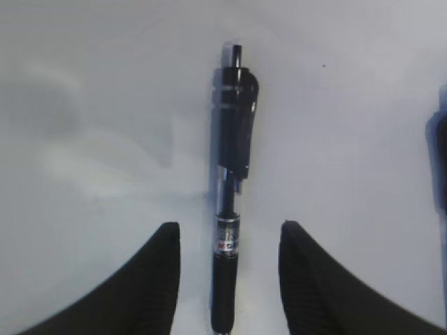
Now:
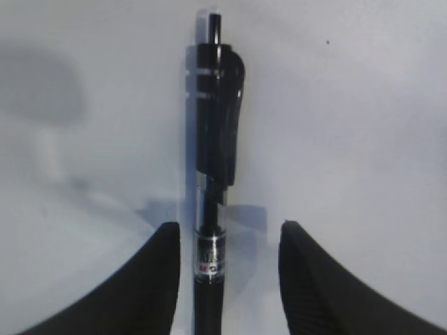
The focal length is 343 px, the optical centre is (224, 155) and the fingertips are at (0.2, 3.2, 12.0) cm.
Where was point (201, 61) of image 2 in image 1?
[225, 80]
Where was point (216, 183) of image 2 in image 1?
[234, 176]
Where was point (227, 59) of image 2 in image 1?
[245, 79]
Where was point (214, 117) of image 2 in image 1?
[234, 123]
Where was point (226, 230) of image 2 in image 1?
[241, 214]
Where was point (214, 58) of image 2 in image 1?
[235, 78]
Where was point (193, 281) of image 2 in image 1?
[212, 257]
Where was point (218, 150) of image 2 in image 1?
[236, 149]
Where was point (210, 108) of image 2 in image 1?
[231, 116]
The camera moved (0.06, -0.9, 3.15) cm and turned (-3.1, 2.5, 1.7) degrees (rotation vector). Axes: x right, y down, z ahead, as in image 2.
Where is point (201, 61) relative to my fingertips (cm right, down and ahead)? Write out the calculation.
Match in image 1: (225, 80)
Lens distortion: small
With the camera's turn undone = (225, 80) rotated by (3.1, -2.5, -1.7) degrees = (207, 60)
Disparity in x = 207 - 201 = 6 px, too small to triangulate
Depth by eye ≈ 10.7 cm
Right of the camera = (x - centre x) · depth / focal length = (201 - 224) · 10.7 / 343 = -0.7 cm
Down from the camera = (y - centre y) · depth / focal length = (61 - 155) · 10.7 / 343 = -2.9 cm
From the fingertips = (right, down, depth) - fingertips = (-0.7, -2.9, 10.7) - (0.2, 3.2, 12.0) = (-0.9, -6.1, -1.3) cm
Between the fingers? no
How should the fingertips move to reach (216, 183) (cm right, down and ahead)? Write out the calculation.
Match in image 1: (234, 176)
Lens distortion: small
With the camera's turn undone = (234, 176) rotated by (3.1, -2.5, -1.7) degrees = (219, 157)
Disparity in y = 157 - 183 = -26 px
Pixels from centre = 157 - 155 = 2 px
Depth = (focal length · move down - pixels from centre · move ahead) / disparity = (343 · (-0.9) - 2 · 3.15) / (-26) = (-308.7 - 6.3) / (-26) = -315 / (-26) = 12.1 cm
Right of the camera = (x - centre x) · depth / focal length = (216 - 224) · 12.1 / 343 = -0.3 cm
Down from the camera = (y - centre y) · depth / focal length = (183 - 155) · 12.1 / 343 = 1.0 cm
From the fingertips = (right, down, depth) - fingertips = (-0.3, 1.0, 12.1) - (0.2, 3.2, 12.0) = (-0.5, -2.2, 0.1) cm
Between the fingers? no
